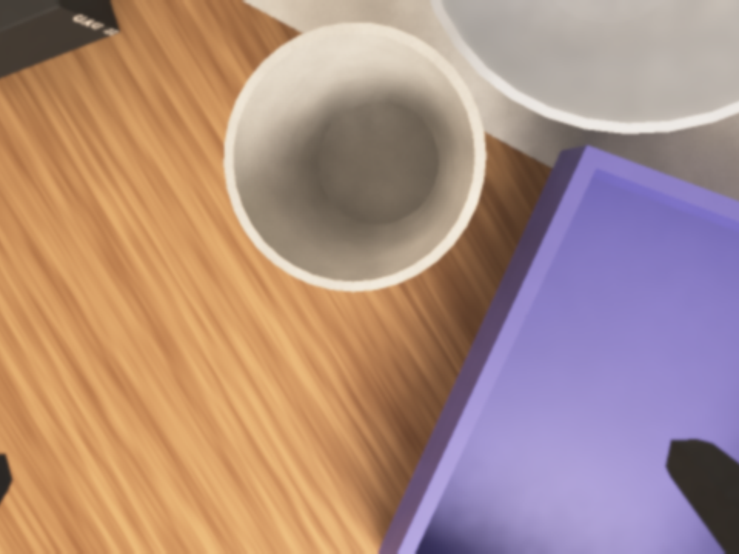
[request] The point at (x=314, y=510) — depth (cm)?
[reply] 30.7
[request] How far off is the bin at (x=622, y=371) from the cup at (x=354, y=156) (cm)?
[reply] 14.4
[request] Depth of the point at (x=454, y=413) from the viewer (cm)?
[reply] 25.1
